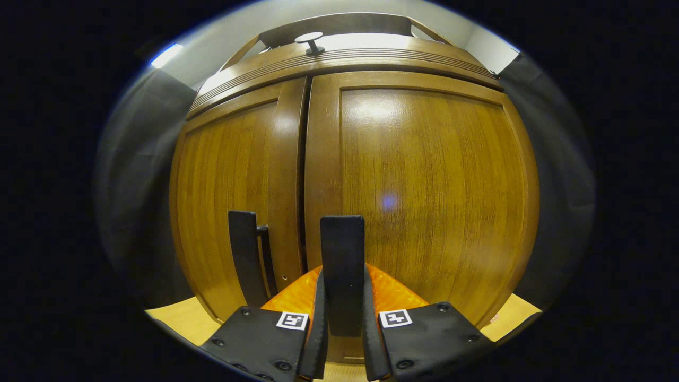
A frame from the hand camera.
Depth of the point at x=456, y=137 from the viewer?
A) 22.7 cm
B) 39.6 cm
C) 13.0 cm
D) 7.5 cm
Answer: C
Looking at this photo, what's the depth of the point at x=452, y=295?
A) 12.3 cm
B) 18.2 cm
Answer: A
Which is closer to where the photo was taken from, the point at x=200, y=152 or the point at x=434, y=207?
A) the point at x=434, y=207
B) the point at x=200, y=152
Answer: A
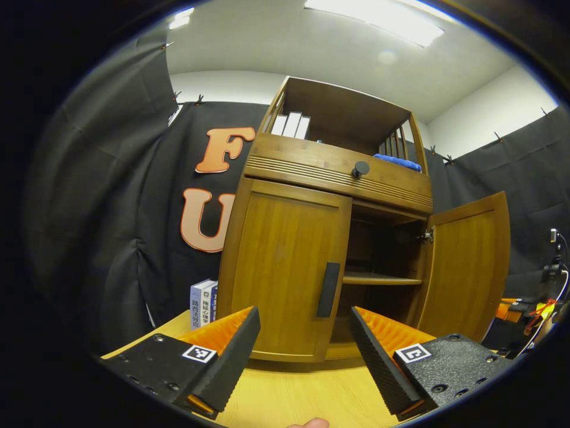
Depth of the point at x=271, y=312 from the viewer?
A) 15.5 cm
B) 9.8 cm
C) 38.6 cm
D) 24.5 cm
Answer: C
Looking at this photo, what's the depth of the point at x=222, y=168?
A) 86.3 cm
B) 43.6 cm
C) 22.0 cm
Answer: A
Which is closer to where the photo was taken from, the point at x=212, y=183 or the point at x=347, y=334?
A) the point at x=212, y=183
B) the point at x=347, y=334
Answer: B
